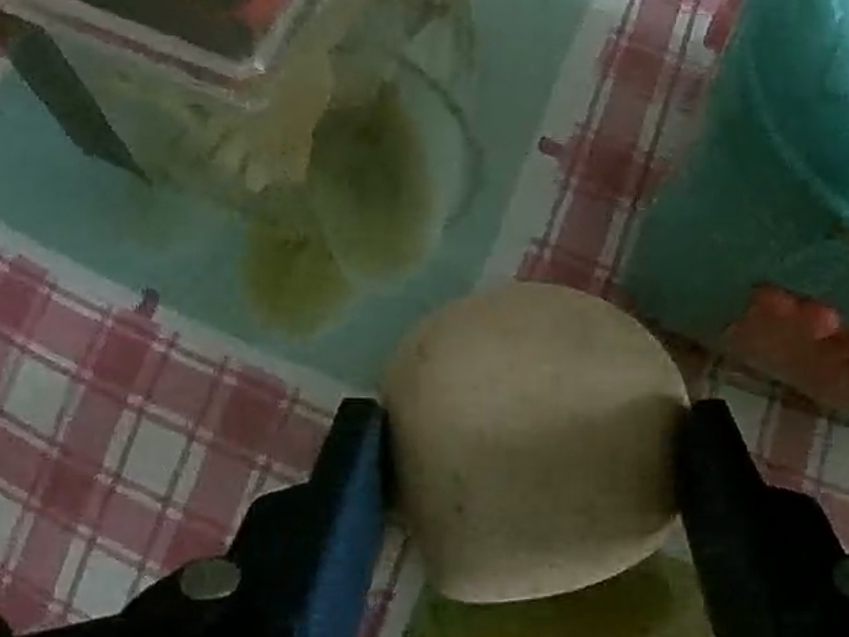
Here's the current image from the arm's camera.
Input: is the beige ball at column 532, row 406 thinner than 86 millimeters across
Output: Yes
